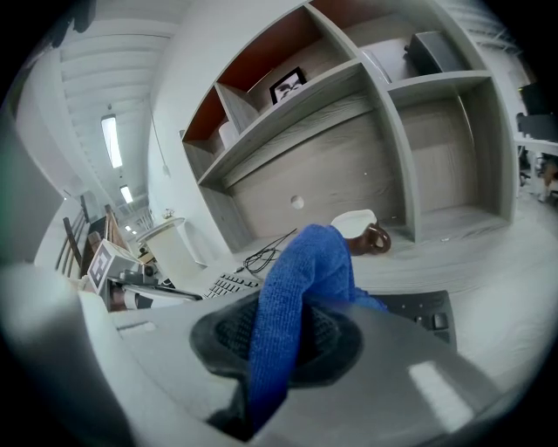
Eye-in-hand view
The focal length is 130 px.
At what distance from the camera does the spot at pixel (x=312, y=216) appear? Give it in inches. 17.2 in
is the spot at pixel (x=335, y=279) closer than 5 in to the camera yes
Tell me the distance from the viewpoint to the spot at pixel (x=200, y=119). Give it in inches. 14.4 in
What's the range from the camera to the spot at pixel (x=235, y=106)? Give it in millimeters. 289 mm
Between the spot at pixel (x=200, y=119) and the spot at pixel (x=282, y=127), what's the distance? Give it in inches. 13.1 in
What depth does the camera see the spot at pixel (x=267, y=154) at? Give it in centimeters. 40.2 cm
